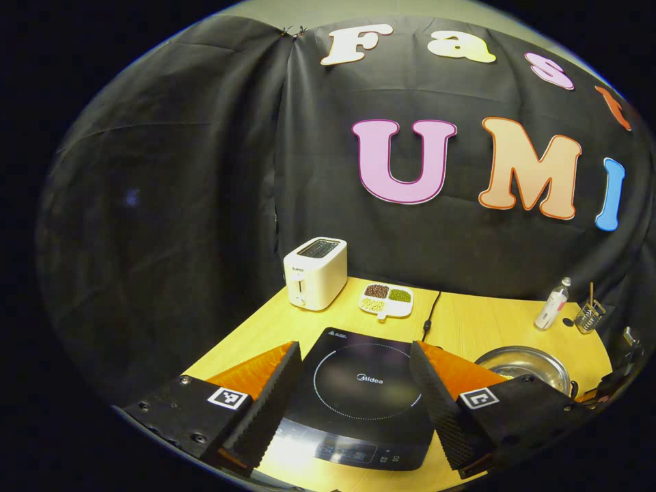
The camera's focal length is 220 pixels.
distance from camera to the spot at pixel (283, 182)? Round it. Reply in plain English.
71 centimetres or so.

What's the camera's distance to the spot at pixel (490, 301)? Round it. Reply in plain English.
I'd say 51 centimetres.

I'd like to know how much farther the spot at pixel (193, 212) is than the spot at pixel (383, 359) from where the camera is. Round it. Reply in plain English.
Roughly 18 centimetres.

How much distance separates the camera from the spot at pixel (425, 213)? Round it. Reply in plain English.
It's about 57 centimetres away.

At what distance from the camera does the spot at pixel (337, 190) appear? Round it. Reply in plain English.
Roughly 65 centimetres from the viewpoint.

